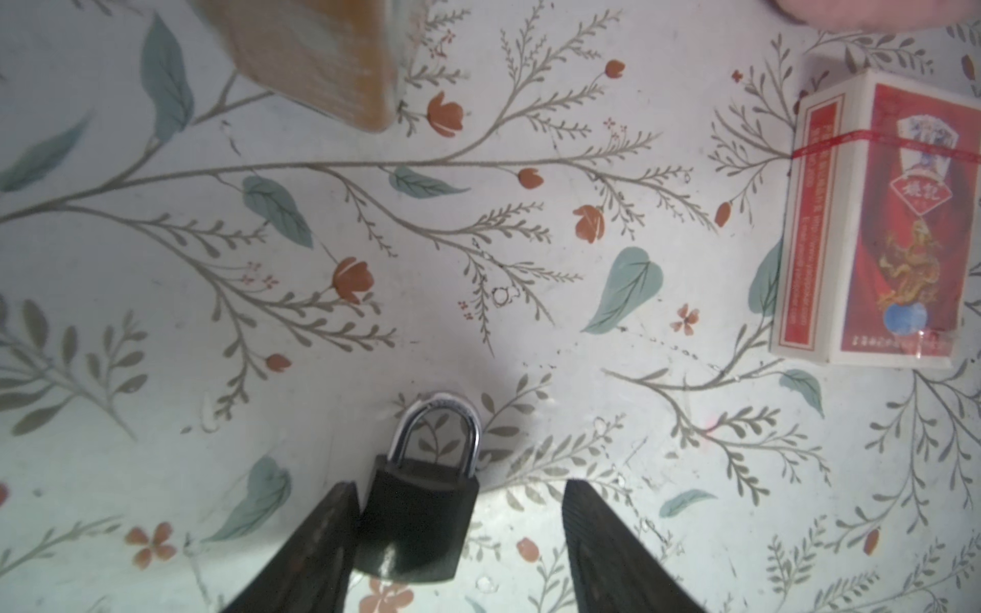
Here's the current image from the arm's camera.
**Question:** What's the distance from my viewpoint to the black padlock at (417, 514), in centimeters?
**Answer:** About 9.4 centimeters.

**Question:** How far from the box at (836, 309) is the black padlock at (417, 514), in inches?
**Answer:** About 5.7 inches.

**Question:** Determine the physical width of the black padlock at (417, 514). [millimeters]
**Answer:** About 30 millimeters.

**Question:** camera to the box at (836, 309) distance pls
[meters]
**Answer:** About 0.112 meters.

